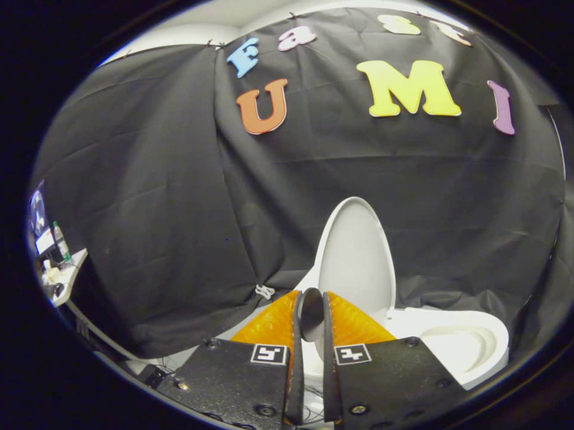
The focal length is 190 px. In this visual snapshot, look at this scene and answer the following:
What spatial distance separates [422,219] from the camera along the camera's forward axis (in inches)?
26.88

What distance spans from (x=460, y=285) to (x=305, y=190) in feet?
3.501

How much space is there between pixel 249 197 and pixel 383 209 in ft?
2.465

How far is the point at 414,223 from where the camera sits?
71.0 centimetres

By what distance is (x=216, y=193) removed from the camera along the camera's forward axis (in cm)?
105.5

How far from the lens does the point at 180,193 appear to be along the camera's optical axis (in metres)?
0.902

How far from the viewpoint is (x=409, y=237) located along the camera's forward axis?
2.459 ft

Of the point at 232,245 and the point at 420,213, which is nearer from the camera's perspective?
the point at 420,213

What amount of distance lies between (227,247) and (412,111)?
1263 mm

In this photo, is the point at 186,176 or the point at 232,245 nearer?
the point at 186,176

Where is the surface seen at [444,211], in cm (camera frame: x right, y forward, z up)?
(65.5, 61.0, 1.9)

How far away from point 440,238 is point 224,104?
1384mm

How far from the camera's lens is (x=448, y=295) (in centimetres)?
70.1

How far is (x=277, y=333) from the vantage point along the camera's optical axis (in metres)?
0.080

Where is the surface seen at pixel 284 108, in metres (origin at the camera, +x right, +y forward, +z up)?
(-0.034, 0.794, 0.583)

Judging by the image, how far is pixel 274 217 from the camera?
1165 millimetres

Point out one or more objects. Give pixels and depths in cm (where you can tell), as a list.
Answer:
- toilet lid (356,256)
- bottle (61,240)
- small white shelf (61,278)
- black cloth wall (166,209): 85.6 cm
